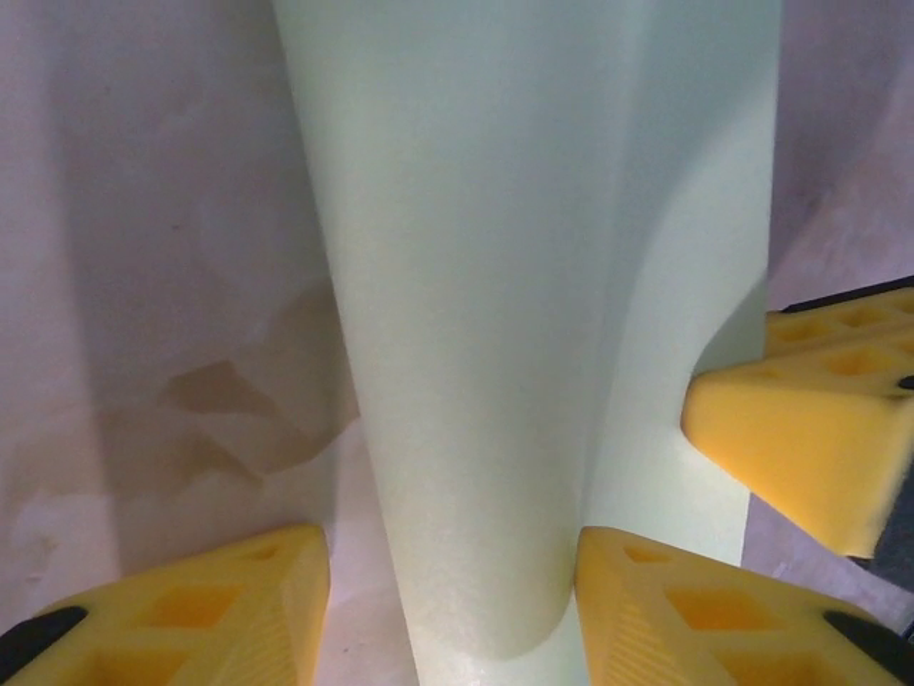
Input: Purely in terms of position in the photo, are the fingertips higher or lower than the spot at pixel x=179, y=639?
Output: higher
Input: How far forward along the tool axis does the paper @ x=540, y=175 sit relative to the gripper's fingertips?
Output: 14 millimetres
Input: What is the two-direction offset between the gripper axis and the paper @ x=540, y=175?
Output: right by 12 millimetres; up by 59 millimetres
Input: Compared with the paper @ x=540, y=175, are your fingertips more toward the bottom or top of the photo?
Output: bottom
